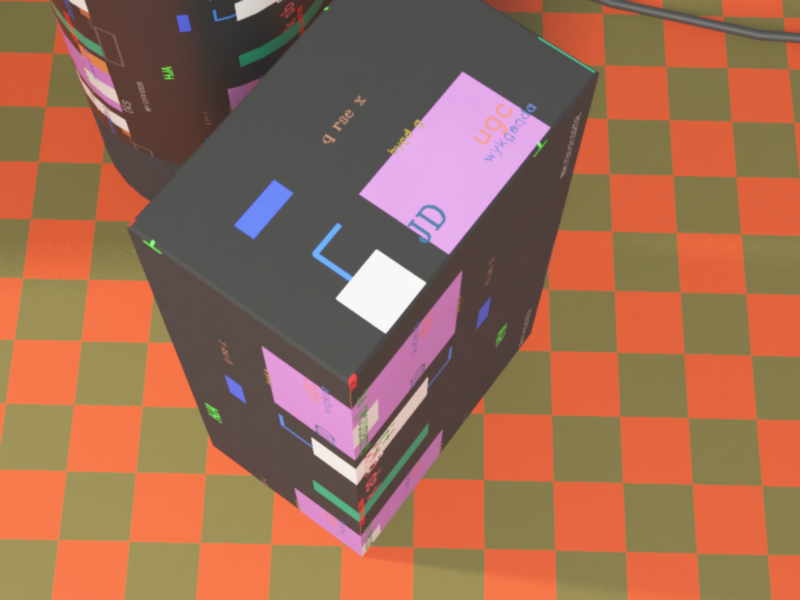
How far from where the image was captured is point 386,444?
1.191ft

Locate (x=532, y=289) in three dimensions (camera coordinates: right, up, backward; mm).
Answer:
(40, 3, -418)

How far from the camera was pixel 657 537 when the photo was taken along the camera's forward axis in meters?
0.444

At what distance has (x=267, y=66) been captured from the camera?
1.335 ft

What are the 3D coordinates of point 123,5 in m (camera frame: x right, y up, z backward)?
(-0.073, 0.078, -0.369)

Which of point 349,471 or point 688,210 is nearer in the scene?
point 349,471

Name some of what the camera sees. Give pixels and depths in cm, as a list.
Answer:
- box (366,246): 30.0 cm

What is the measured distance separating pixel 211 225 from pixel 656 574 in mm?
210

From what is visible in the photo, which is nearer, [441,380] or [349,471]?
[349,471]

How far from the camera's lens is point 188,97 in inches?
16.12

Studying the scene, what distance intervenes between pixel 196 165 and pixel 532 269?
123 mm

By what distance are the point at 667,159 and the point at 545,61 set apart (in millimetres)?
188

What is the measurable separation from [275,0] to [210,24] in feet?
0.063

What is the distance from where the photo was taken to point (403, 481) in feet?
1.386

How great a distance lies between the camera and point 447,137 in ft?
1.020

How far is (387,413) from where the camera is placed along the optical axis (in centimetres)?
34.0

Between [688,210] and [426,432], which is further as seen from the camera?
[688,210]

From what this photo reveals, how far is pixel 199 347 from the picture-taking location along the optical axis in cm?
35.1
